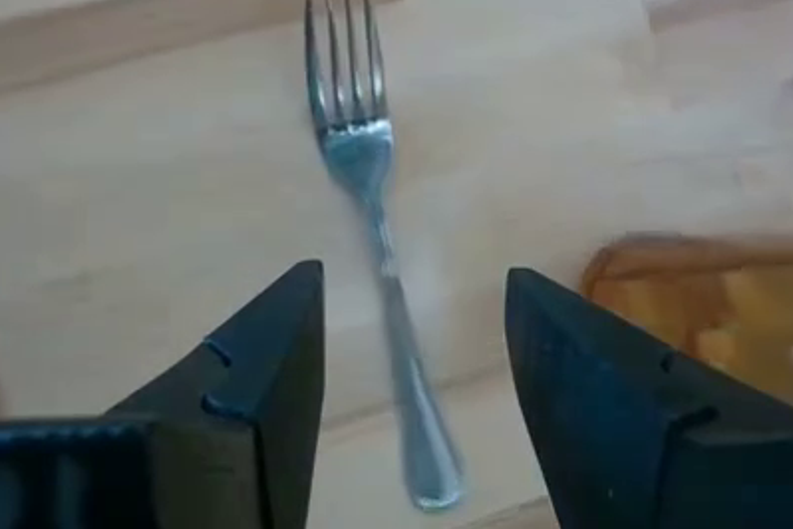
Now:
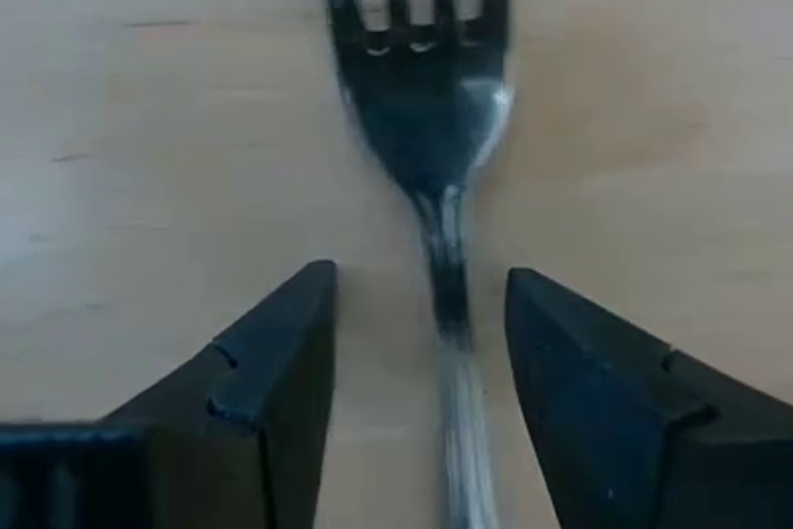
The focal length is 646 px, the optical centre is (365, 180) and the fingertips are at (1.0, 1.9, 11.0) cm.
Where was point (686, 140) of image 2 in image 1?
[479, 154]
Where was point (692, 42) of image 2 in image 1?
[472, 111]
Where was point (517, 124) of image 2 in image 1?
[400, 156]
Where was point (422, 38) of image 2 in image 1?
[351, 123]
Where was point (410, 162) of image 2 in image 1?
[351, 179]
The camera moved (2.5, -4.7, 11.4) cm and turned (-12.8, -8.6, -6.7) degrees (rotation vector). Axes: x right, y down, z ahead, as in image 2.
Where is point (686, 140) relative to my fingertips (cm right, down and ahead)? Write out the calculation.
Match in image 1: (479, 154)
Lens distortion: small
Corrected for the turn = (479, 154) rotated by (12.8, 8.6, 6.7) degrees = (600, 22)
Shift in y = 22 - 140 = -118 px
Pixels from centre = 22 - 180 = -158 px
Depth = (focal length · move down - pixels from centre · move ahead) / shift = (646 · (-4.7) - (-158) · 11.4) / (-118) = (-3036.2 - (-1801.2)) / (-118) = -1235 / (-118) = 10.5 cm
Right of the camera = (x - centre x) · depth / focal length = (686 - 365) · 10.5 / 646 = 5.2 cm
Down from the camera = (y - centre y) · depth / focal length = (140 - 180) · 10.5 / 646 = -0.7 cm
From the fingertips = (right, down, depth) - fingertips = (5.2, -0.7, 10.5) - (1.0, 1.9, 11.0) = (4.2, -2.6, -0.5) cm
Between the fingers? no
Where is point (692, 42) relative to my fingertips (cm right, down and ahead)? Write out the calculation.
Match in image 1: (472, 111)
Lens distortion: too large to triangulate
Depth ≈ 10.2 cm
Right of the camera = (x - centre x) · depth / focal length = (692 - 365) · 10.2 / 646 = 5.2 cm
Down from the camera = (y - centre y) · depth / focal length = (42 - 180) · 10.2 / 646 = -2.2 cm
From the fingertips = (right, down, depth) - fingertips = (5.2, -2.2, 10.2) - (1.0, 1.9, 11.0) = (4.2, -4.1, -0.8) cm
Between the fingers? no
